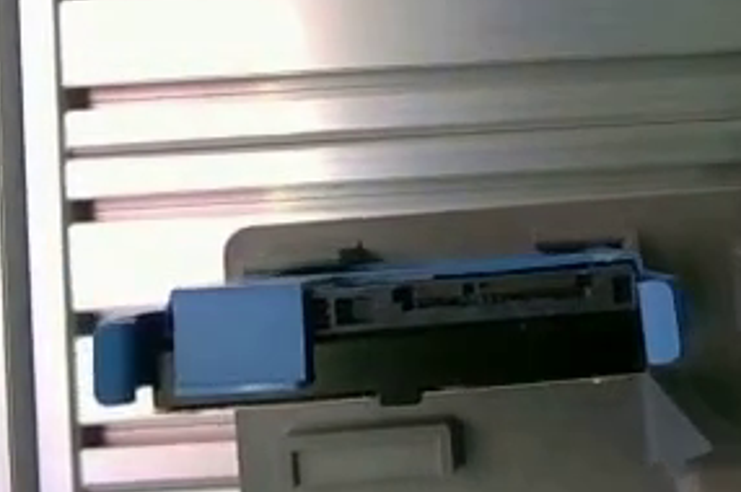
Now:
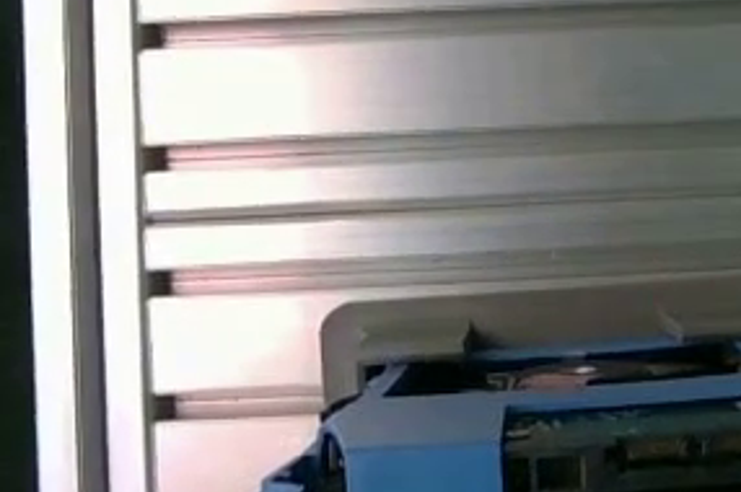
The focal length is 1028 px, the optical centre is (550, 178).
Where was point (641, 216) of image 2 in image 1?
[517, 146]
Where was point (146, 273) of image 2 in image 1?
[67, 202]
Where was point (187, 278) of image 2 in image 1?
[106, 207]
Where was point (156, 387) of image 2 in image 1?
[77, 305]
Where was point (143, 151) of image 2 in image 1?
[65, 92]
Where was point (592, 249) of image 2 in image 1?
[472, 177]
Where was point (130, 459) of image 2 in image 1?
[54, 371]
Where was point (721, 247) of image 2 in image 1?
[590, 173]
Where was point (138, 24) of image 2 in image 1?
out of view
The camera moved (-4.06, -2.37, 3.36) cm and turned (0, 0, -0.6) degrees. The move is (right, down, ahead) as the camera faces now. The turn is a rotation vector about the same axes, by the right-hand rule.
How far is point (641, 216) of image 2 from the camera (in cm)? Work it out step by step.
Match in image 1: (517, 146)
Lens distortion: small
Corrected for the turn = (517, 146) rotated by (0, 0, 0.6) degrees = (517, 146)
Parallax in x = 517 - 641 = -124 px
Pixels from centre = 517 - 550 = -33 px
Depth = (focal length * move right - pixels from centre * move ahead) / parallax = (1028 * (-4.06) - (-33) * 3.36) / (-124) = (-4173.68 - (-110.88)) / (-124) = -4062.8 / (-124) = 32.8 cm
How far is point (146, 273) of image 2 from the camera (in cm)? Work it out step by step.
Match in image 1: (67, 202)
Lens distortion: small
Corrected for the turn = (67, 202) rotated by (0, 0, 0.6) degrees = (67, 197)
Parallax in x = 67 - 146 = -79 px
Pixels from centre = 67 - 550 = -483 px
Depth = (focal length * move right - pixels from centre * move ahead) / parallax = (1028 * (-4.06) - (-483) * 3.36) / (-79) = (-4173.68 - (-1622.88)) / (-79) = -2550.8 / (-79) = 32.3 cm
